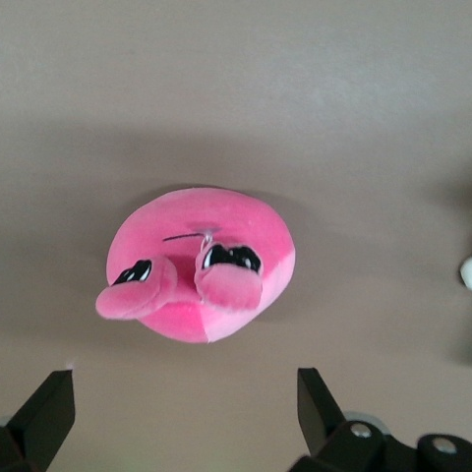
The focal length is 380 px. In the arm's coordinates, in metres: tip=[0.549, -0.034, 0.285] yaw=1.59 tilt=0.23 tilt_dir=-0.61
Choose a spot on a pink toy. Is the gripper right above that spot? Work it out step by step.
Pink toy: pixel (201, 260)
Going straight down, the gripper lands at: (213, 281)
Gap right in the image ≈ -0.012 m
Gap up in the image ≈ 0.008 m
Image right, in the arm's axes = (cos(yaw), sin(yaw)) = (cos(1.59), sin(1.59)) = (-0.019, 1.000)
Image up, in the arm's axes = (-sin(yaw), cos(yaw)) = (-1.000, -0.019)
Move = gap right · image right + gap up · image up = -0.012 · (-0.019, 1.000) + 0.008 · (-1.000, -0.019) = (-0.008, -0.012) m
Target = tip + move = (0.549, -0.034) + (-0.008, -0.012) = (0.541, -0.046) m
Distance to move = √((-0.008)² + (-0.012)²) = 0.014 m
Lined up (within 0.02 m)? 0.014 < 0.02, so yes
